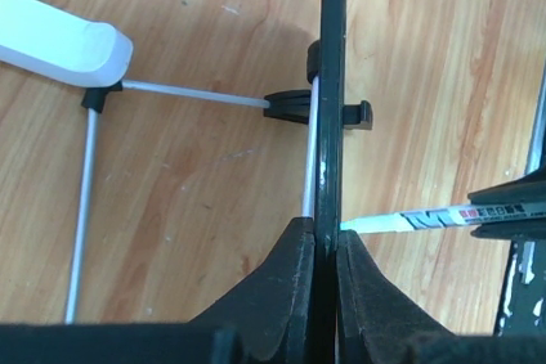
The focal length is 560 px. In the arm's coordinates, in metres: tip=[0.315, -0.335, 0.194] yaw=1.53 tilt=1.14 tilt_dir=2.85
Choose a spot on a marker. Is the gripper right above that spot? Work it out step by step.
Marker: at (455, 216)
Where the gripper would land: (172, 253)
Error right in the picture: about 0.110 m
Error up in the picture: about 0.020 m
Picture right, in the arm's axes = (cos(yaw), sin(yaw)) = (cos(1.53), sin(1.53)) = (0.041, 0.999)
Picture up, in the arm's axes = (-sin(yaw), cos(yaw)) = (-0.999, 0.041)
Move = error right * picture right + error up * picture up = 0.110 * (0.041, 0.999) + 0.020 * (-0.999, 0.041) = (-0.015, 0.111) m
Goal = tip + move = (0.315, -0.335) + (-0.015, 0.111) = (0.300, -0.224) m
Distance to move = sqrt((-0.015)^2 + 0.111^2) = 0.112 m
Lined up (within 0.02 m)? 0.112 >= 0.02, so no
